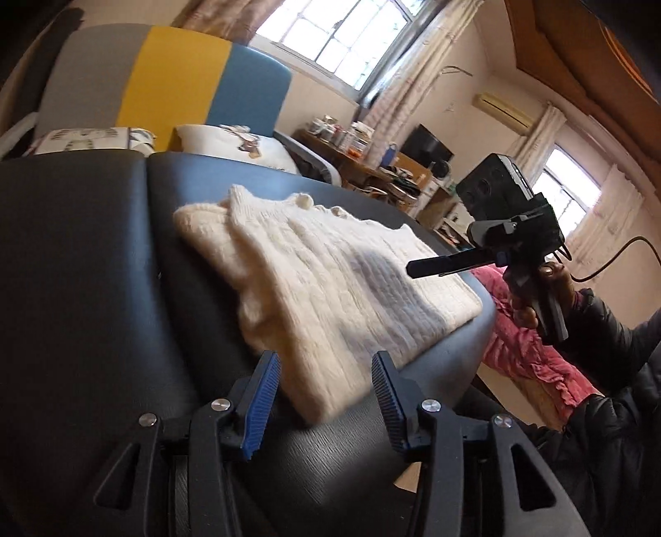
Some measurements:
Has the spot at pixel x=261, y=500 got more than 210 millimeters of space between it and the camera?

No

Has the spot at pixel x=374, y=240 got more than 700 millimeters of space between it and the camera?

No

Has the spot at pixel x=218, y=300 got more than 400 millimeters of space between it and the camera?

No

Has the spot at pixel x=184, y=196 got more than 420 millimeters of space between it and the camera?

No

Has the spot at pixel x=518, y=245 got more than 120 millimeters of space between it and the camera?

Yes

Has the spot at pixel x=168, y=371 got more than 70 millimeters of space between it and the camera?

Yes

